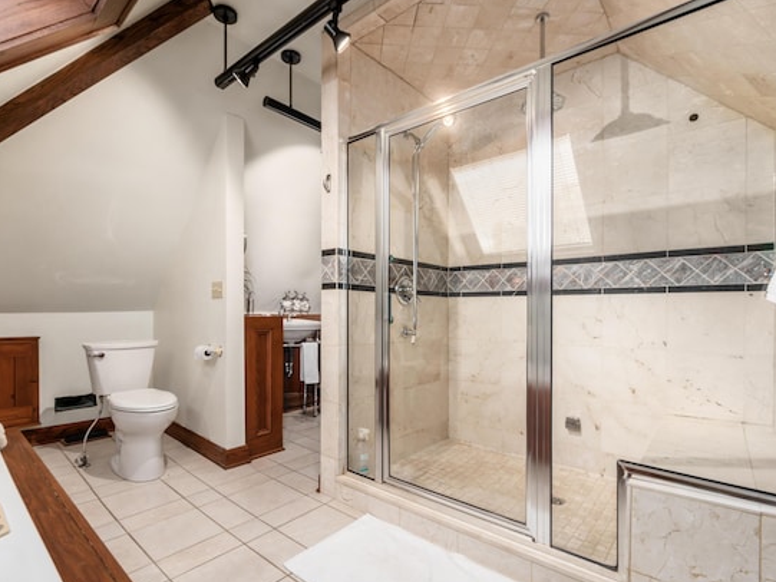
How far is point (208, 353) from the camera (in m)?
2.56
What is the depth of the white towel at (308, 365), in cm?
349.2
